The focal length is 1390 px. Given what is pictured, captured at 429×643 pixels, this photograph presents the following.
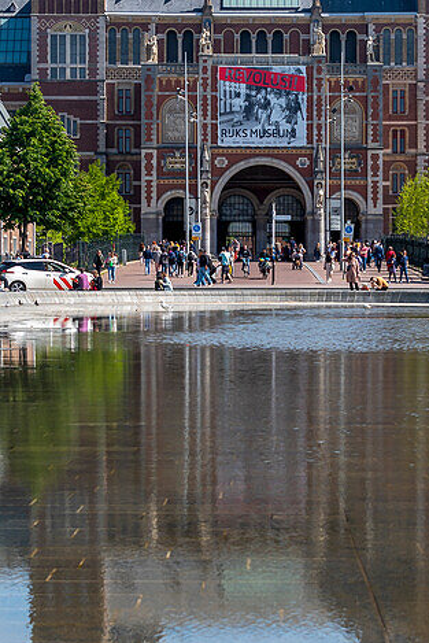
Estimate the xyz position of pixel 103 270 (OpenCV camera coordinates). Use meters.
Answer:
(-5.41, -2.48, 67.99)

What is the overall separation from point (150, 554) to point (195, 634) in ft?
4.29

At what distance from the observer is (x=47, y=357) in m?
20.0

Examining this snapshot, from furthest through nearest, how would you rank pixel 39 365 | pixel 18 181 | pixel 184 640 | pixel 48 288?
pixel 18 181 > pixel 48 288 > pixel 39 365 > pixel 184 640

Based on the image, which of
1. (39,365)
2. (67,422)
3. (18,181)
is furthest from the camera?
(18,181)

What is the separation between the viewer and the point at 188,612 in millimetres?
5093

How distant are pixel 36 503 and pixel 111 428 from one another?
3438mm

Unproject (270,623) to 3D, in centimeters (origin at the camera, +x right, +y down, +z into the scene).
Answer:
(20, 106, 494)

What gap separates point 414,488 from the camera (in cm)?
783

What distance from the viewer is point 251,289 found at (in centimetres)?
5232

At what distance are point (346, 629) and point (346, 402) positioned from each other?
803cm

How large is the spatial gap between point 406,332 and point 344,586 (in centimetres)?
2064

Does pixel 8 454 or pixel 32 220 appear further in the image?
pixel 32 220

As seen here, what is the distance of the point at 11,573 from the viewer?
5784mm

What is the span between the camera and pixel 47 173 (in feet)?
246

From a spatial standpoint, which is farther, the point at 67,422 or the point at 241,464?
the point at 67,422

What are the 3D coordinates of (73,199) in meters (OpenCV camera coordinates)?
(-7.68, -6.65, 75.82)

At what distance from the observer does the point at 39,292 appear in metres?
52.1

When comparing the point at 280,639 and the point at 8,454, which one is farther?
the point at 8,454

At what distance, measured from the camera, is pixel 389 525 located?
6709 millimetres

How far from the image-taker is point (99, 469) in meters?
8.65

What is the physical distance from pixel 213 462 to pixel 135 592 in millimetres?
3612

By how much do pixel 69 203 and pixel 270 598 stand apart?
71.1 metres
